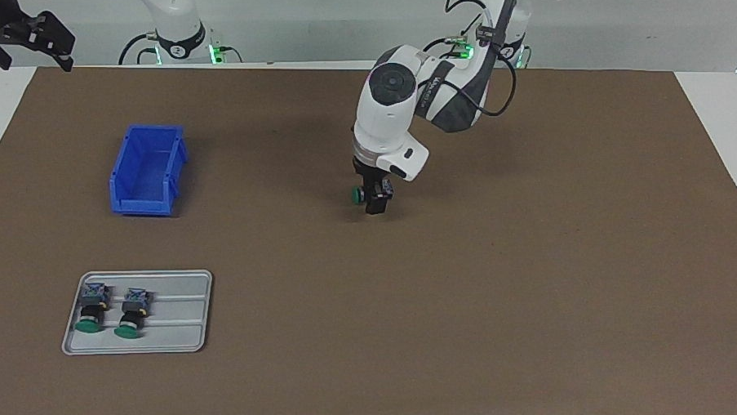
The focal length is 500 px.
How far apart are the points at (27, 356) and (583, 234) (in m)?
1.027
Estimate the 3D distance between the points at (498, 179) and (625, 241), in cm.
26.6
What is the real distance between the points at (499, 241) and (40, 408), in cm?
84.0
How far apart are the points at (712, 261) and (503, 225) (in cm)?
40.0
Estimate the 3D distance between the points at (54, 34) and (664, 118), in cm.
125.1
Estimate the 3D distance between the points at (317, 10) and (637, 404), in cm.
151.9
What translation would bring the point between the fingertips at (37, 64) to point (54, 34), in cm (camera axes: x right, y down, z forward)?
7.0, -2.2, -8.1
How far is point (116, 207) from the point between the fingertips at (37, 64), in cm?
33.2
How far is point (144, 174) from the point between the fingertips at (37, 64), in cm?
36.2
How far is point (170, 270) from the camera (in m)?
0.926
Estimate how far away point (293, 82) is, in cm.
122.0
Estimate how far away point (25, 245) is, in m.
0.952
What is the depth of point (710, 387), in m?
0.830
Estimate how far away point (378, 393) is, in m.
0.814
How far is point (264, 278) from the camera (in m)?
0.926
